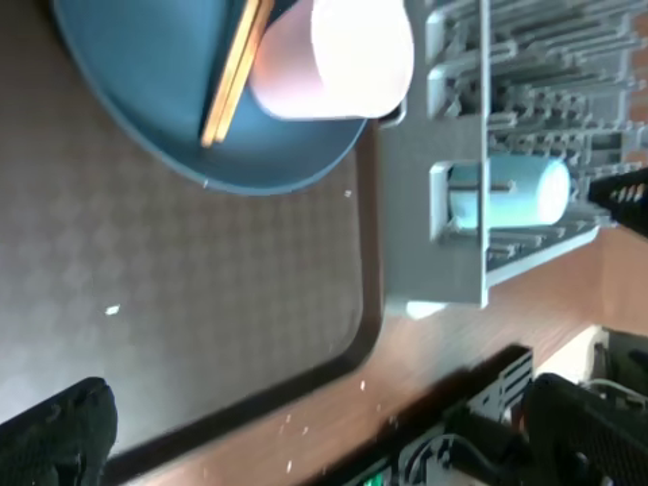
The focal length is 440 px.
How far am I from the pale pink cup, measured at the fingertips, in mm? No need to be exact.
Answer: 183mm
How far across, left or right, is the brown tray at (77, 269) from the jaws, in mm? No need to be exact.
Answer: left 126mm
If the end effector travels 300mm straight along where it's pointed, does it stop short of the brown tray?
Answer: no
